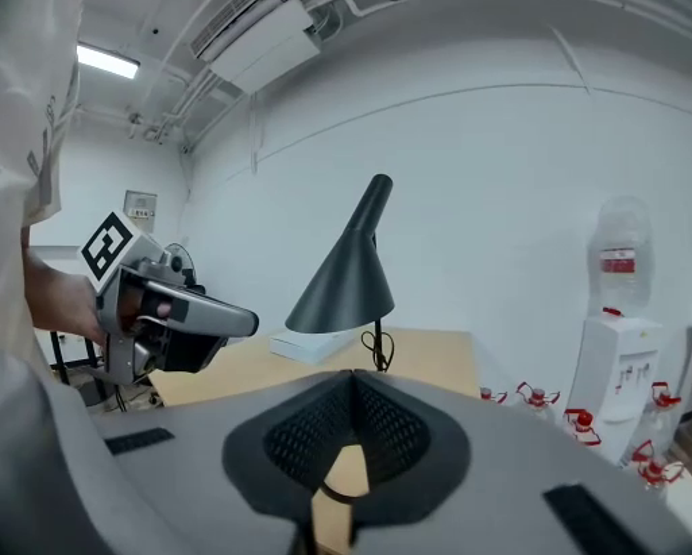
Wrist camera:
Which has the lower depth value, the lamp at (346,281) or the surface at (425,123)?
The lamp at (346,281)

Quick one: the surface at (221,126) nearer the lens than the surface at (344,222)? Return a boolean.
False

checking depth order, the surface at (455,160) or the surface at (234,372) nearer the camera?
The surface at (234,372)

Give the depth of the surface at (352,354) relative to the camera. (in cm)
77.5 cm

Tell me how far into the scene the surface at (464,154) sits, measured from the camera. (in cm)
88.1 cm

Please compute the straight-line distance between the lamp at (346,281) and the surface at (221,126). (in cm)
320.3 cm

